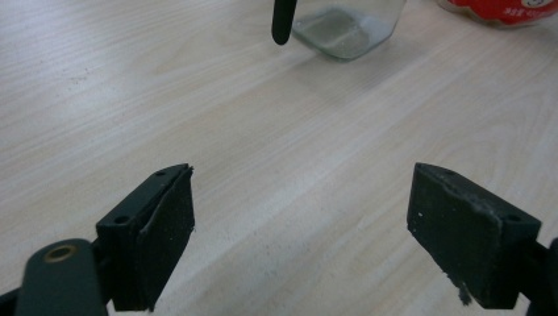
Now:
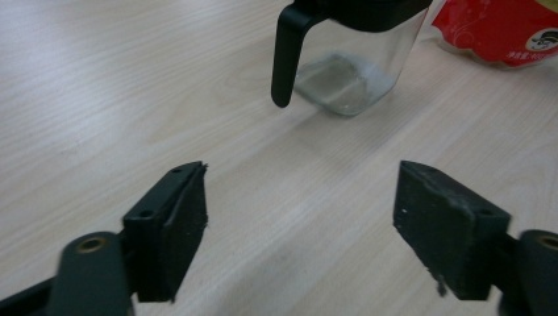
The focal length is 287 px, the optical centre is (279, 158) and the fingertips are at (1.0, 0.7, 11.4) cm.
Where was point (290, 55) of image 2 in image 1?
out of view
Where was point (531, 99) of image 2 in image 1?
[522, 55]
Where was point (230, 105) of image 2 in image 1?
[233, 46]
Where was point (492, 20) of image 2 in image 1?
out of view
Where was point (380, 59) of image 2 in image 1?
[377, 12]
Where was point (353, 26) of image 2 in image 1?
out of view
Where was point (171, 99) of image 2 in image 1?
[176, 38]
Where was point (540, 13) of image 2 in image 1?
out of view
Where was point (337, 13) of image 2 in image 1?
out of view
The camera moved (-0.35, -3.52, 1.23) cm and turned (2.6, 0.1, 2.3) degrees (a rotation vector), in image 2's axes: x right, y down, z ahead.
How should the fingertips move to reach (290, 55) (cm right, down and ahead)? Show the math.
Same point in image 1: out of view, so can't triangulate
Depth by eye ≈ 16.3 cm
Right of the camera = (x - centre x) · depth / focal length = (290 - 279) · 16.3 / 287 = 0.6 cm
Down from the camera = (y - centre y) · depth / focal length = (55 - 158) · 16.3 / 287 = -5.8 cm
Offset = (right, down, depth) - fingertips = (0.6, -5.8, 16.3) - (1.0, 0.7, 11.4) = (-0.4, -6.5, 4.9) cm
Would closing now pinch that exact spot? no
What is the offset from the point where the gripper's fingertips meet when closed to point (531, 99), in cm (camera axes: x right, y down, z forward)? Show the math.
Same point in image 1: (522, 55)
Lens distortion: small
Corrected for the turn = (522, 55) rotated by (-2.6, -0.1, -2.3) degrees = (513, 60)
Disparity in y = 60 - 99 = -39 px
Pixels from centre = 60 - 158 = -98 px
Depth = (focal length · move down - pixels from centre · move ahead) / disparity = (287 · (-3.52) - (-98) · 1.23) / (-39) = (-1010.24 - (-120.54)) / (-39) = -889.7 / (-39) = 22.8 cm
Right of the camera ≈ 20.3 cm
Down from the camera ≈ -4.7 cm
Offset = (right, down, depth) - fingertips = (20.3, -4.7, 22.8) - (1.0, 0.7, 11.4) = (19.3, -5.4, 11.4) cm
Would closing now pinch that exact spot? no
